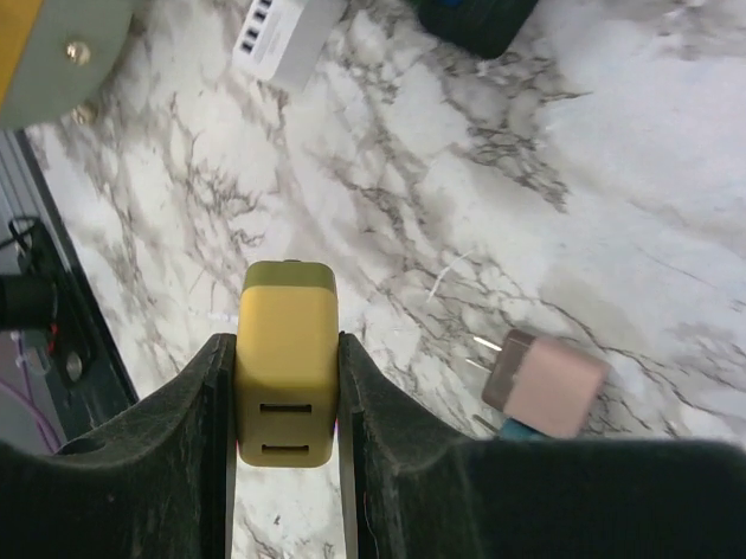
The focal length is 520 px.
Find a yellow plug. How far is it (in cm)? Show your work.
Pixel: (288, 313)
Edge pixels: (285, 262), (285, 467)
Apparent size = 467 - 262 = 205 px
True size: about 5.6 cm
Depth = focal length * true size / apparent size = 520 * 5.6 / 205 = 14.2 cm
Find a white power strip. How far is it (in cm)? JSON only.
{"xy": [291, 19], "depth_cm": 32.7}
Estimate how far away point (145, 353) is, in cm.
48.3
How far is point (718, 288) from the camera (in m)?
0.219
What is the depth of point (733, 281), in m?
0.215
